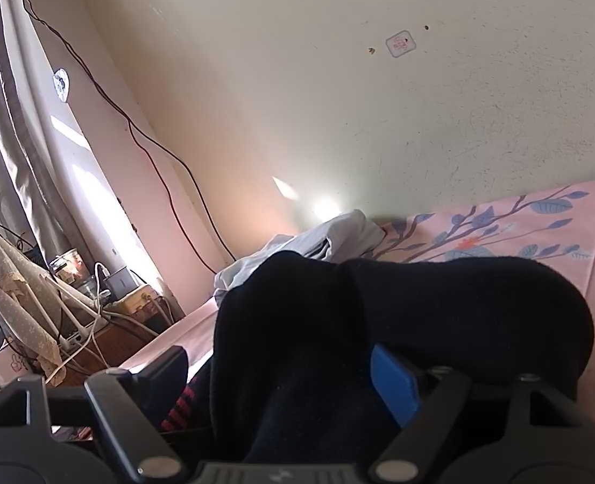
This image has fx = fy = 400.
Question: Give the pixel coordinates of a cream wall.
Answer: (341, 72)

Question: Please tell me the depth of the cluttered side table as seen from the camera.
Answer: I'd estimate 0.78 m.

Question: Give me the depth of the surface at (217, 254).
Answer: About 0.84 m.

Question: Okay, the surface at (419, 432) versus the surface at (73, 71): which one's closer to the camera?
Answer: The closer one is the surface at (419, 432).

